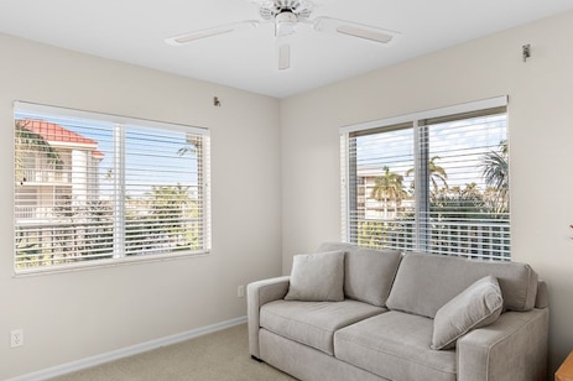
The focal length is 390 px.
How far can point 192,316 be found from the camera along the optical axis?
3.85m

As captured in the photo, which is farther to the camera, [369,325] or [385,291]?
[385,291]

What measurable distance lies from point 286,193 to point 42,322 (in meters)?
2.63

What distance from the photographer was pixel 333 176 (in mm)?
4079

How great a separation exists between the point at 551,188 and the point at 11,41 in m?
3.95

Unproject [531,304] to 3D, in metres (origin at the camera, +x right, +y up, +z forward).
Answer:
(1.52, -0.71, 2.35)

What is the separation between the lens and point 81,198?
3274 millimetres

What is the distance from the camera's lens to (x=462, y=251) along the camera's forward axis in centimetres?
309

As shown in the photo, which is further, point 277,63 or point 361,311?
point 361,311

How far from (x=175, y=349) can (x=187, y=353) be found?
0.17 m

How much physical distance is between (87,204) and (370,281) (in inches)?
95.5

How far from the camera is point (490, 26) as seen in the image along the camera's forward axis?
2754 mm

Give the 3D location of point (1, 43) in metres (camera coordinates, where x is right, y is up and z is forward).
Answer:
(-2.04, 1.05, 2.90)

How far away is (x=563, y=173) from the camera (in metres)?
2.53

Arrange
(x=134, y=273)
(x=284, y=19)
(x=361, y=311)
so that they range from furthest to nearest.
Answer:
(x=134, y=273)
(x=361, y=311)
(x=284, y=19)

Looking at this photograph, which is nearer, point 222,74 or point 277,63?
point 277,63

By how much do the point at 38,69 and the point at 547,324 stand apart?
399cm

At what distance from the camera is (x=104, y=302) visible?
10.9ft

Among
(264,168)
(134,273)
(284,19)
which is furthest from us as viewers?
(264,168)

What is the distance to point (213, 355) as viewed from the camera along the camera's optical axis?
3.36m

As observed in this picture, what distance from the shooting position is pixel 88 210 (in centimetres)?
331

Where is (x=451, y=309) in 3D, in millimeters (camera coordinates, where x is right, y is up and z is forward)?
(936, -679, 2172)

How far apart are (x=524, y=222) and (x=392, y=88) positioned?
1590 millimetres
